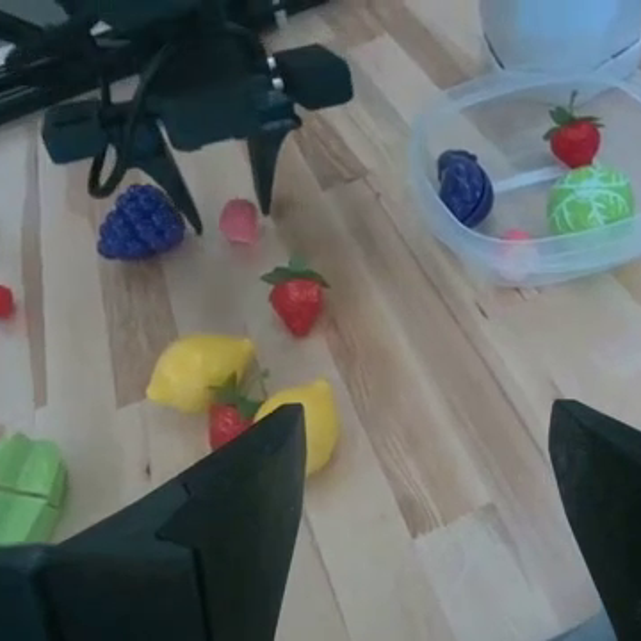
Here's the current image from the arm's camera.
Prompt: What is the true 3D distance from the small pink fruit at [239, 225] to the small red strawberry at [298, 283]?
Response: 9.1 cm

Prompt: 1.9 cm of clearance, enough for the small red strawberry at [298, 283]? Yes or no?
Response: no

